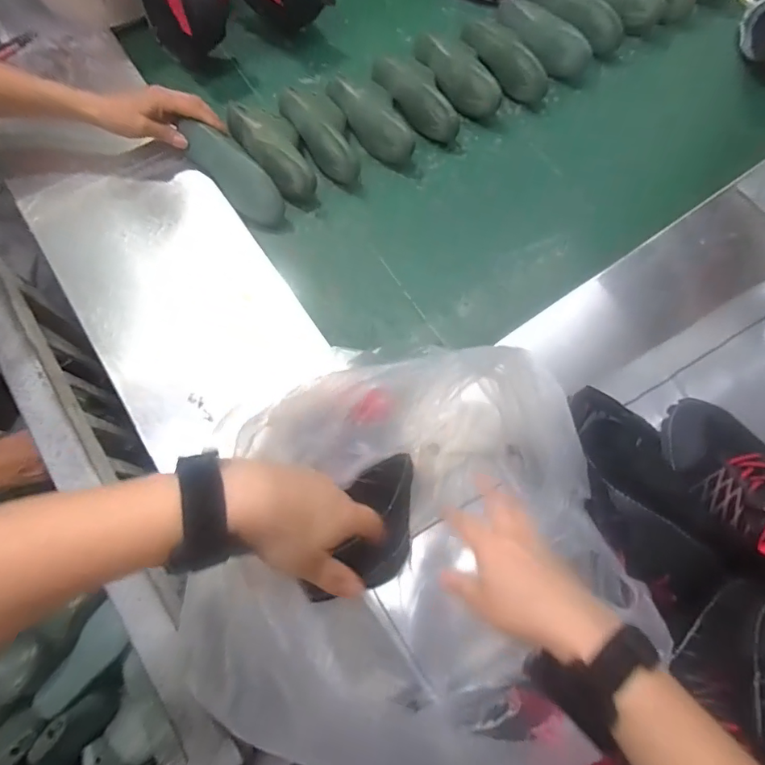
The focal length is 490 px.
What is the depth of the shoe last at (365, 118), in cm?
73.4
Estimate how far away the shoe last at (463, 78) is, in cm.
76.8
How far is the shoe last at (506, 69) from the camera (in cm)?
78.5
